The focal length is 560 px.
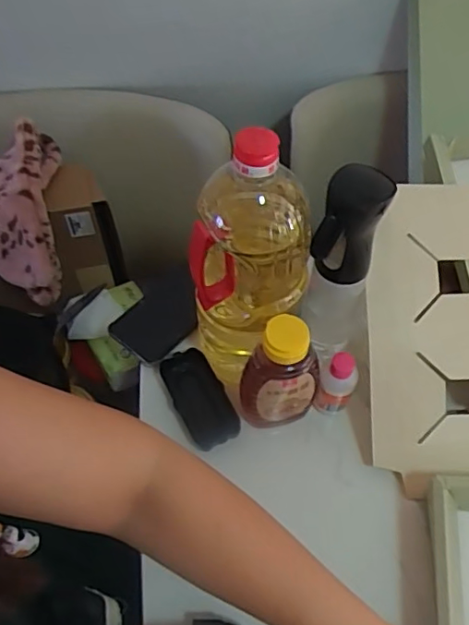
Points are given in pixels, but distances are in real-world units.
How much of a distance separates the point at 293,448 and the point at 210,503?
19.3cm

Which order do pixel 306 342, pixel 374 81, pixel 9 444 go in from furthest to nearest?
pixel 374 81 → pixel 306 342 → pixel 9 444

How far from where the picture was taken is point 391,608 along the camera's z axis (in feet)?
1.603

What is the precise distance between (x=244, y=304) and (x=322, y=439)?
0.554ft

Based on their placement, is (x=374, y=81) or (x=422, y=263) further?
(x=374, y=81)

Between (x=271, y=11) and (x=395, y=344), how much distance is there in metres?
0.438

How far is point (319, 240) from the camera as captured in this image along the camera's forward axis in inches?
18.71

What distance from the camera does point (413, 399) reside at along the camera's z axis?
0.547 m

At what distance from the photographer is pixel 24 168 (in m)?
0.688

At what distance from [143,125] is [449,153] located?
0.429m

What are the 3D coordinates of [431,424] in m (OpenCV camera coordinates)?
(0.192, 0.109, 0.543)

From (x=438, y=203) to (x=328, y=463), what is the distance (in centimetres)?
29.0

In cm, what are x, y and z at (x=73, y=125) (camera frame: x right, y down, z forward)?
(-23.8, -27.7, 83.0)

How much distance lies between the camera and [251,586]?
407 mm

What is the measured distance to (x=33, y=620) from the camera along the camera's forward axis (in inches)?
16.90

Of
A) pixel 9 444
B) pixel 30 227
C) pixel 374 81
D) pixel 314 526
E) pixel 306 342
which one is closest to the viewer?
pixel 9 444

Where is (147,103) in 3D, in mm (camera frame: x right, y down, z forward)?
(-125, -299, 802)

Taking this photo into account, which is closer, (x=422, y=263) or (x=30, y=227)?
(x=422, y=263)

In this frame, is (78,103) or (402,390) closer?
(402,390)

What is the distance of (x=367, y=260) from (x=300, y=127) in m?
0.364

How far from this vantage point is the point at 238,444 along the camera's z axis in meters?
0.589

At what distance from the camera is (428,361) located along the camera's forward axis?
541mm

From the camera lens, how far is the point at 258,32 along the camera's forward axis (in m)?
0.730
